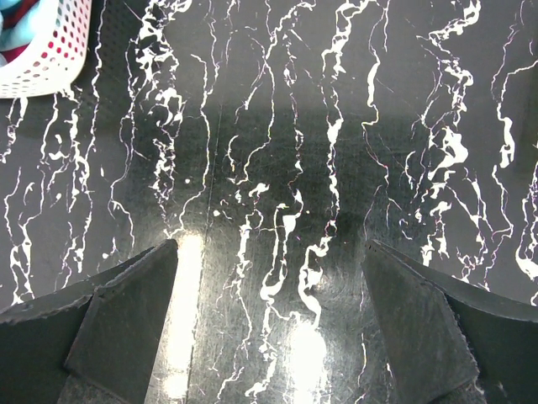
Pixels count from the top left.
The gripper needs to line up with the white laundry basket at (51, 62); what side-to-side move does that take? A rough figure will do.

It comes to 0.22 metres left.

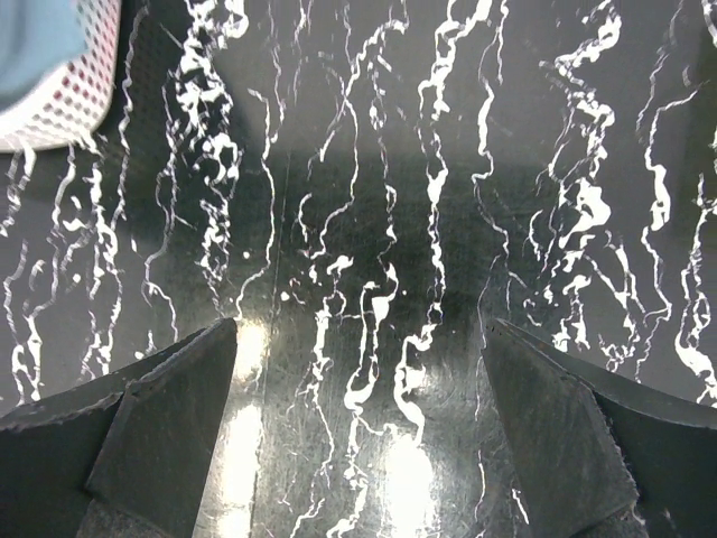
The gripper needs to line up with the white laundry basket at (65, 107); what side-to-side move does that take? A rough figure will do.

It comes to 0.23 metres left.

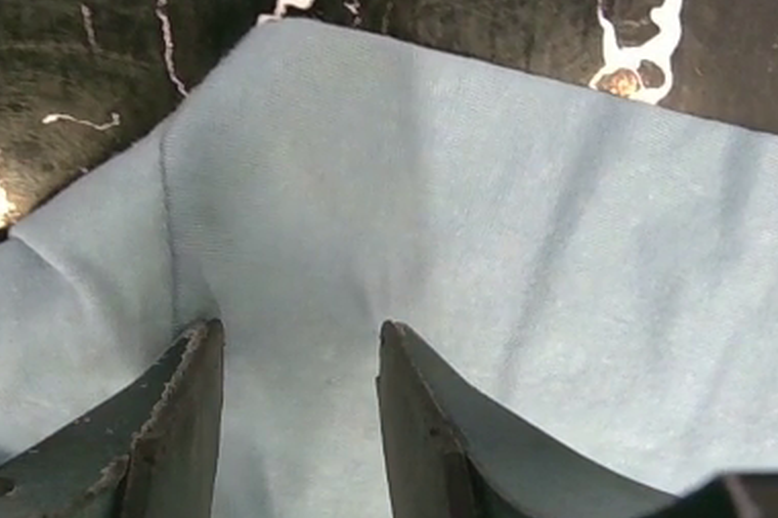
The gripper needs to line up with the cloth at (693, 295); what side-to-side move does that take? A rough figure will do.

It comes to 0.08 metres right.

